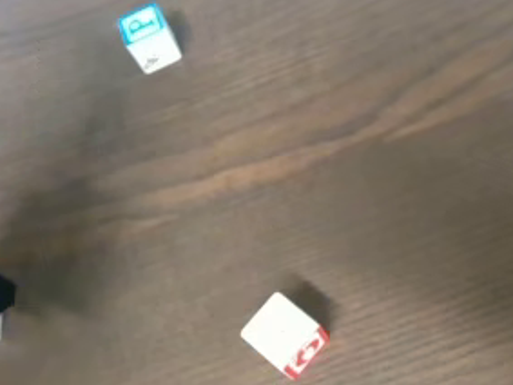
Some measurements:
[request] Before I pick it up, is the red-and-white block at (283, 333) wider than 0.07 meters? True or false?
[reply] false
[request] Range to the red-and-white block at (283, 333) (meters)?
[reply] From where the picture was taken, the red-and-white block at (283, 333) is about 0.300 meters away.
